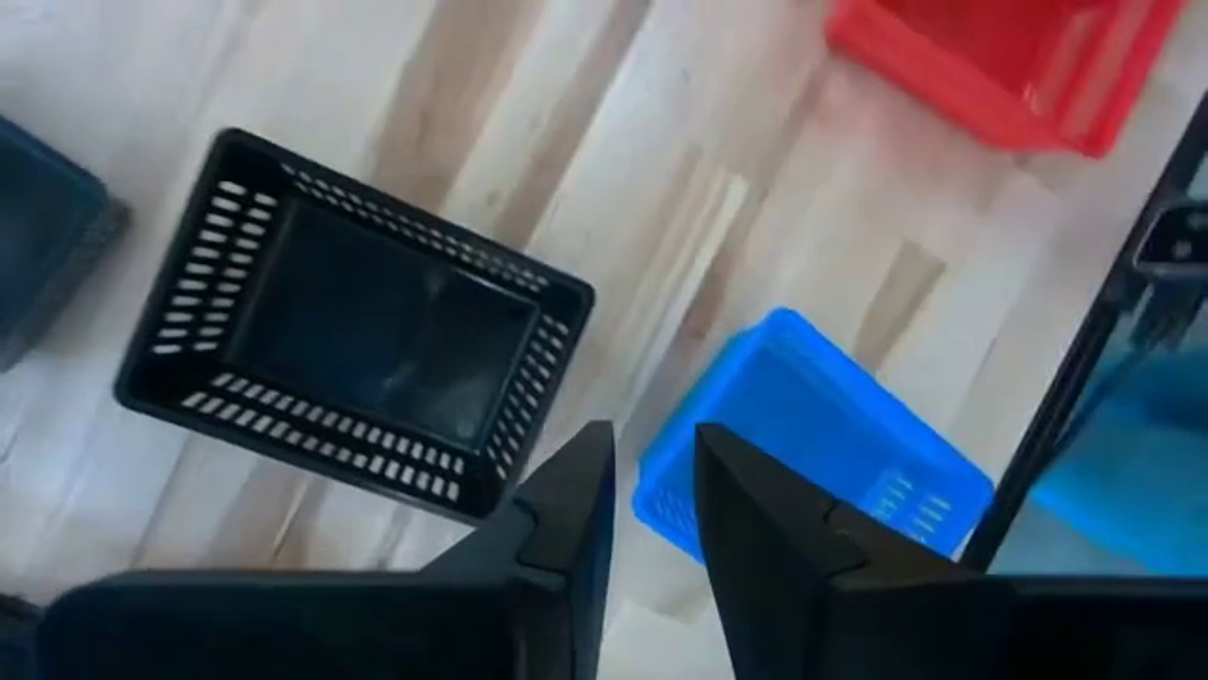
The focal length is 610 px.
Question: To bring the red basket at [1029, 67] to the blue basket at [782, 388], should the robot move it toward the left or the right side of the image?
Answer: Left

Question: in the photo, does the blue basket at [782, 388] have to go down or up to get to the red basket at [1029, 67]?
Answer: Up

Question: Quick one: in the image, is the black basket at [353, 342] down or up from the red basket at [1029, 67]?
Answer: Down

